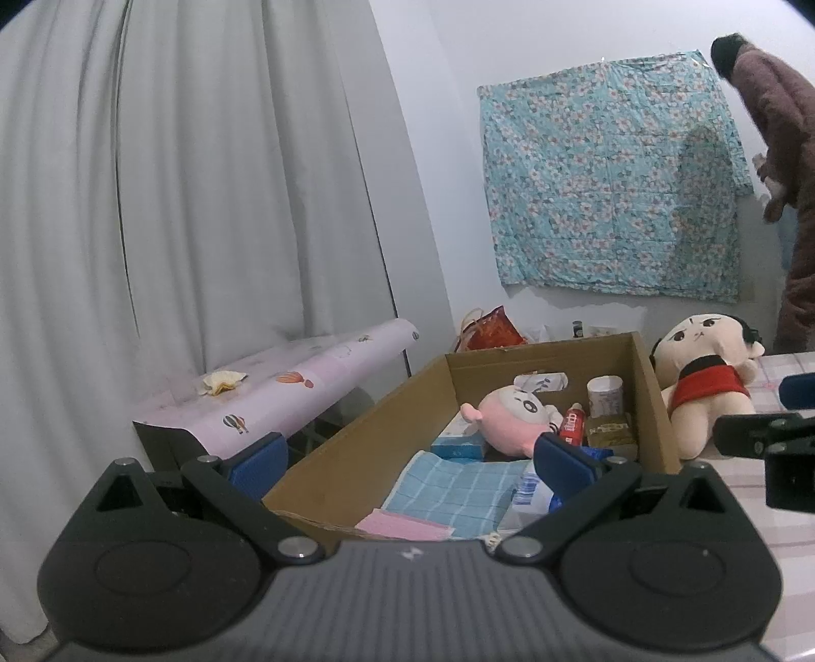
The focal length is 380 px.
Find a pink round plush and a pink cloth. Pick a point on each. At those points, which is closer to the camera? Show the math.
Pink round plush: at (510, 420), depth ≈ 40.6 cm
Pink cloth: at (403, 527), depth ≈ 31.3 cm
Depths: 31.3 < 40.6
Closer: pink cloth
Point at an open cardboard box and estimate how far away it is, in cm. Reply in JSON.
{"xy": [356, 448], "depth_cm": 35.2}
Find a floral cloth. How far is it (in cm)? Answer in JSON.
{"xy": [610, 188], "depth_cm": 136.4}
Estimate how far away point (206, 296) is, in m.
1.15
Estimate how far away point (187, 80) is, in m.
0.94
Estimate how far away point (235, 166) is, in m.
1.16
